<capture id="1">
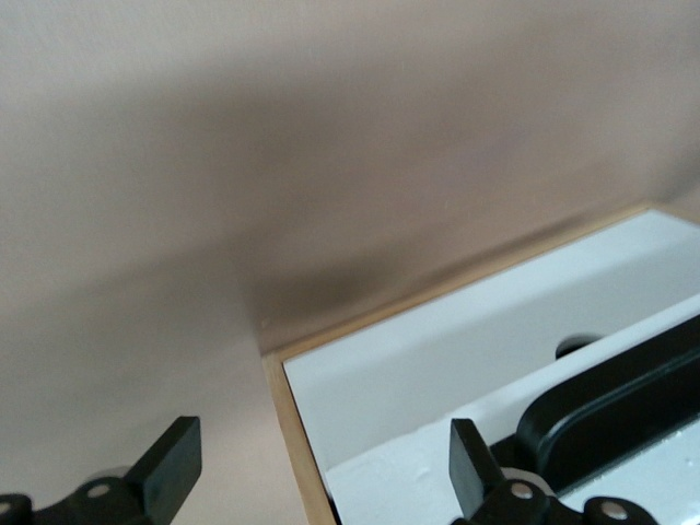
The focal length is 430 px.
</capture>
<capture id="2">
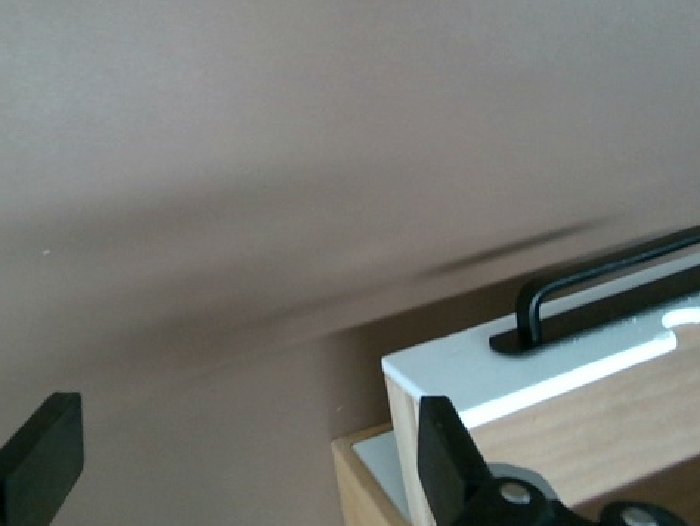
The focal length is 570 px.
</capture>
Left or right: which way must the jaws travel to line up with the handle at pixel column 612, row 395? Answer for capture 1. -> Right.
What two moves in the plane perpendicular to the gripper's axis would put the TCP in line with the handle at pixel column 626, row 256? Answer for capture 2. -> Right 8.6 inches / up 0.2 inches.
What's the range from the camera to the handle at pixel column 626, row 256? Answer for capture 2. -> About 13.7 inches.
